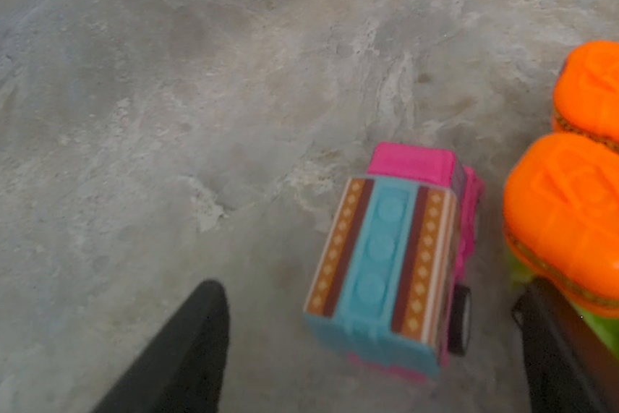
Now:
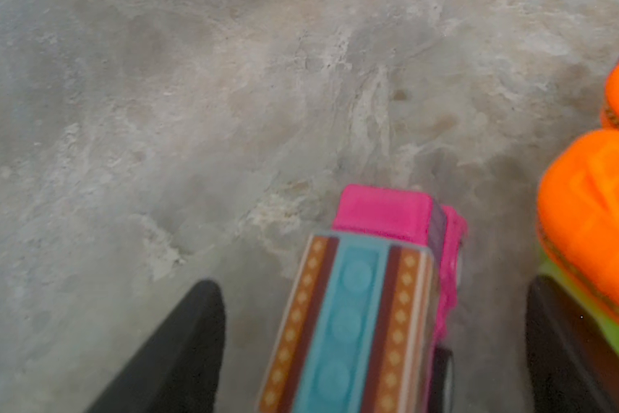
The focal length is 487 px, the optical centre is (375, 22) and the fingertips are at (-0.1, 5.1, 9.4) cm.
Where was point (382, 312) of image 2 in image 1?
[412, 238]
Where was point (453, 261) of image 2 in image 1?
[472, 215]
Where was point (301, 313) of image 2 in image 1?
[342, 238]
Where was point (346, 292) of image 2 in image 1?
[380, 222]
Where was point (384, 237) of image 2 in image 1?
[413, 180]
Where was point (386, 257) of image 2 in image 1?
[415, 195]
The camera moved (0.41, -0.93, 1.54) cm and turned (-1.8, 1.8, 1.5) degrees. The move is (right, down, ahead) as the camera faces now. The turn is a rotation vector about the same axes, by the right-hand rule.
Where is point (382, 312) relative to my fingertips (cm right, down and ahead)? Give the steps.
In image 1: (412, 238)
Lens distortion: small
Corrected for the turn = (412, 238) rotated by (1.8, -1.8, -1.5) degrees = (402, 219)
Parallax in y = 219 - 312 = -93 px
Pixels from centre = 219 - 22 = 197 px
Depth = (focal length * move down - pixels from centre * move ahead) / parallax = (487 * (-0.93) - 197 * 1.54) / (-93) = (-452.91 - 303.38) / (-93) = -756.29 / (-93) = 8.1 cm
Right of the camera ~ 0.1 cm
Down from the camera ~ 4.5 cm
Offset = (right, down, depth) - fingertips = (0.1, 4.5, 8.1) - (-0.1, 5.1, 9.4) = (0.2, -0.6, -1.3) cm
Would the fingertips close on that exact spot? maybe
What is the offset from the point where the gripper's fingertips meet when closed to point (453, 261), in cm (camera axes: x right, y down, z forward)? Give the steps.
In image 1: (472, 215)
Lens distortion: small
Corrected for the turn = (472, 215) rotated by (1.8, -1.8, -1.5) degrees = (460, 194)
Parallax in y = 194 - 261 = -67 px
Pixels from centre = 194 - 22 = 172 px
Depth = (focal length * move down - pixels from centre * move ahead) / parallax = (487 * (-0.93) - 172 * 1.54) / (-67) = (-452.91 - 264.88) / (-67) = -717.79 / (-67) = 10.7 cm
Right of the camera ~ 1.7 cm
Down from the camera ~ 4.9 cm
Offset = (right, down, depth) - fingertips = (1.7, 4.9, 10.7) - (-0.1, 5.1, 9.4) = (1.8, -0.2, 1.3) cm
Would the fingertips close on that exact spot? maybe
